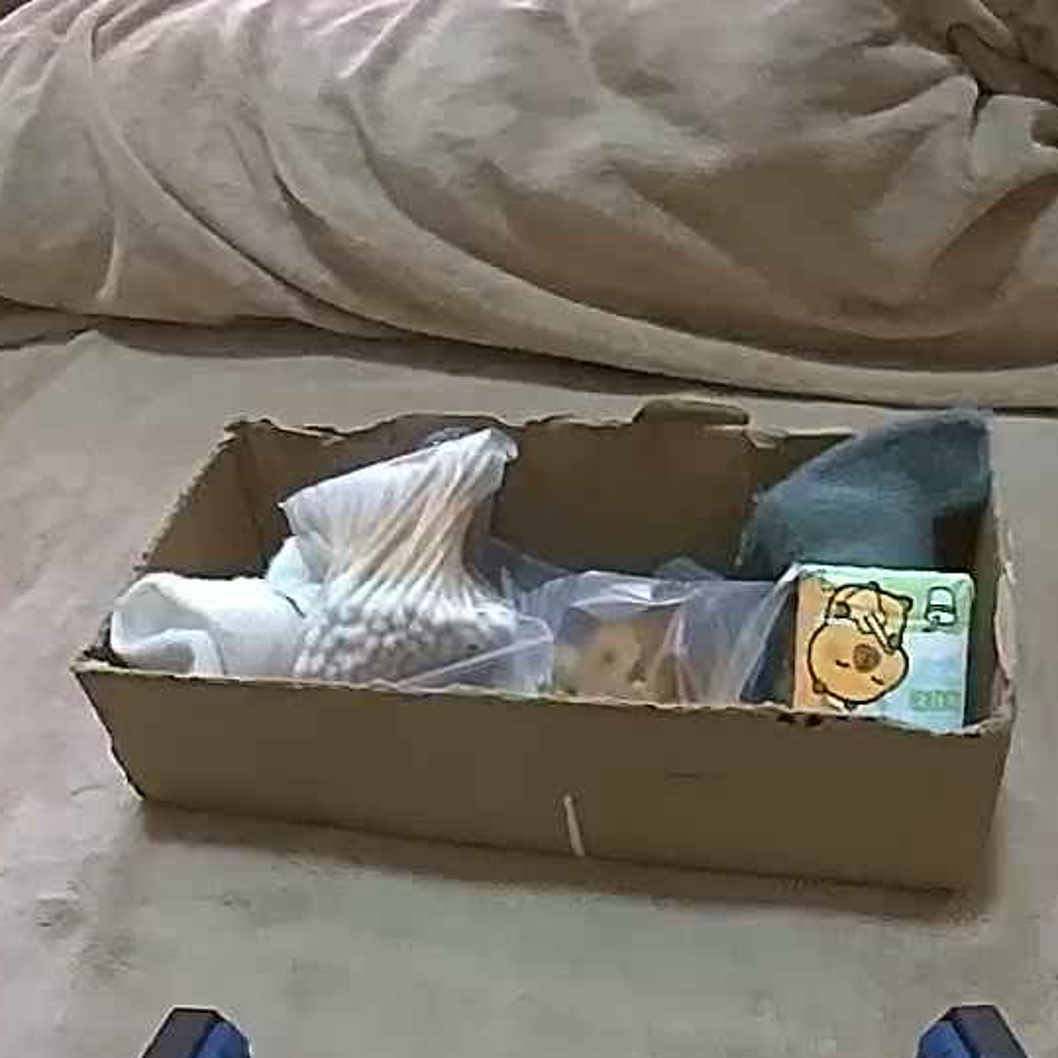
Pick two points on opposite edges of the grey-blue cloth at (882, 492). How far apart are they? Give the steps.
True size ~ 7.0 cm
Endpoints: (758, 500), (987, 486)
Apparent size = sqrt((987 - 758)**2 + (500 - 486)**2) = 229 px
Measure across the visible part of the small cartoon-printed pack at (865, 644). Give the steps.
True size ~ 4.7 cm
Endpoints: (789, 640), (967, 651)
Apparent size = sqrt((967 - 789)**2 + (651 - 640)**2) = 178 px
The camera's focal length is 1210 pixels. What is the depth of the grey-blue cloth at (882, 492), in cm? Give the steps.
Distance = focal length * true size / apparent size = 1210 * 7.0 / 229 = 37.0 cm
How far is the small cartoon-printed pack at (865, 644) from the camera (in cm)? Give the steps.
Distance = focal length * true size / apparent size = 1210 * 4.7 / 178 = 31.9 cm
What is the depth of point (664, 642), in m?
0.335
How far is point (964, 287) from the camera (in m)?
0.482
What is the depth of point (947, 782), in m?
0.290
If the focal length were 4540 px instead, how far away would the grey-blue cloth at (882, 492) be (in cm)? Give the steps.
Distance = focal length * true size / apparent size = 4540 * 7.0 / 229 = 138.8 cm
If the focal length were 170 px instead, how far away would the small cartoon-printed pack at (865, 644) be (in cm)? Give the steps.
Distance = focal length * true size / apparent size = 170 * 4.7 / 178 = 4.5 cm
